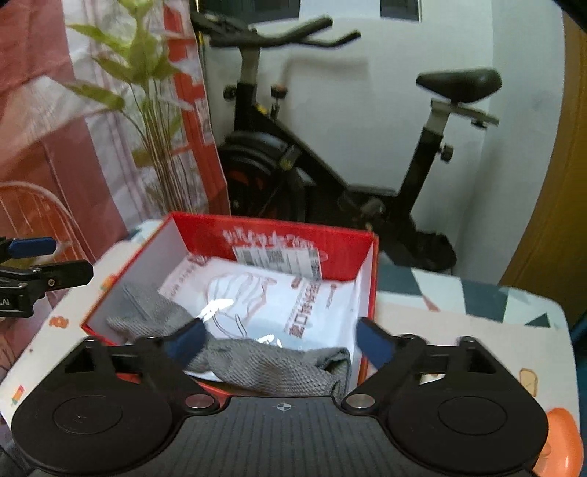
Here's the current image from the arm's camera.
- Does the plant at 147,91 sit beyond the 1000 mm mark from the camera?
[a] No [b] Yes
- a
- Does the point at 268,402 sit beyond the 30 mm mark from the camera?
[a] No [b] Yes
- b
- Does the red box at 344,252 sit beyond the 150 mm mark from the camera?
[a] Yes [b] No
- a
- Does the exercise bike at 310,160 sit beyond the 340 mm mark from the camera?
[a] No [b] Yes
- b
